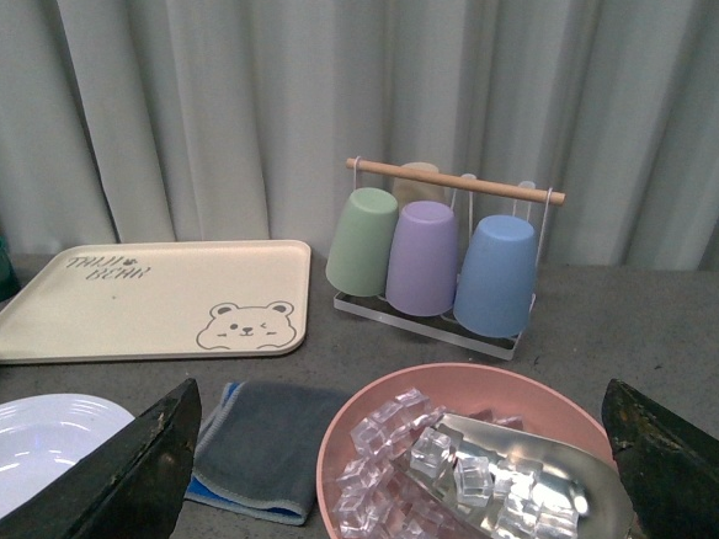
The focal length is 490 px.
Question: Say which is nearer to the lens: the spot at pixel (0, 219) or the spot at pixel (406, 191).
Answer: The spot at pixel (406, 191) is in front.

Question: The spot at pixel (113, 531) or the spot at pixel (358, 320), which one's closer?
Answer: the spot at pixel (113, 531)

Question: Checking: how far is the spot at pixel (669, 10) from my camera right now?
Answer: The depth is 58.0 cm.

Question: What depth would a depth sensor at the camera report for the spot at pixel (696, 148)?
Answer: The camera is 66.7 cm from the spot at pixel (696, 148).

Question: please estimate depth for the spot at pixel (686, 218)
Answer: Roughly 70.0 cm.

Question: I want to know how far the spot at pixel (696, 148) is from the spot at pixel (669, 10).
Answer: It comes to 18.8 cm.

